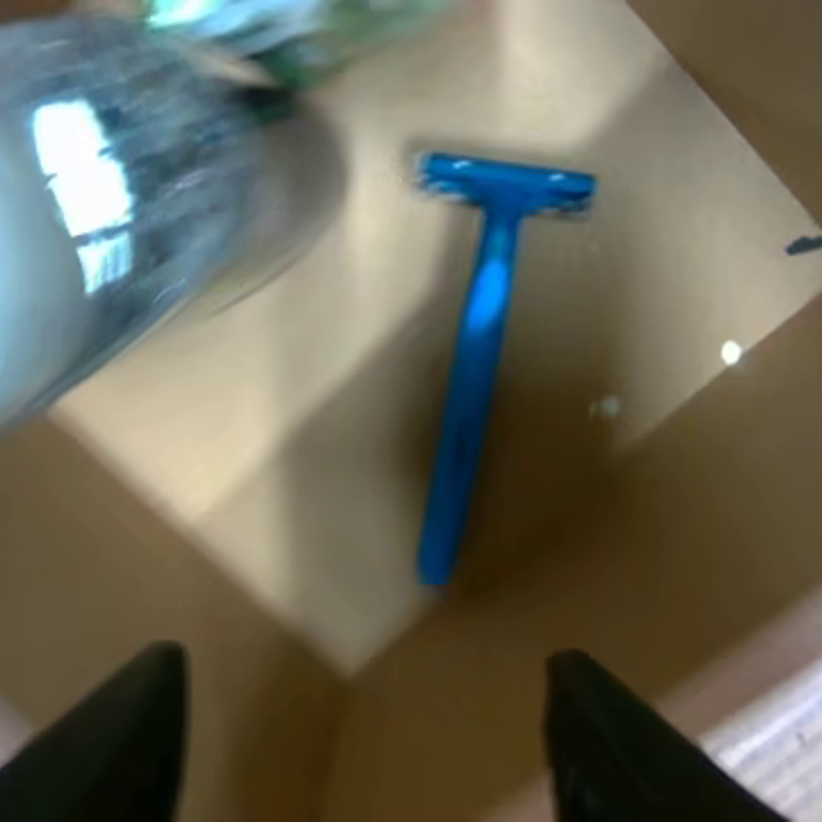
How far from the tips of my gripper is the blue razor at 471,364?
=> 111 mm.
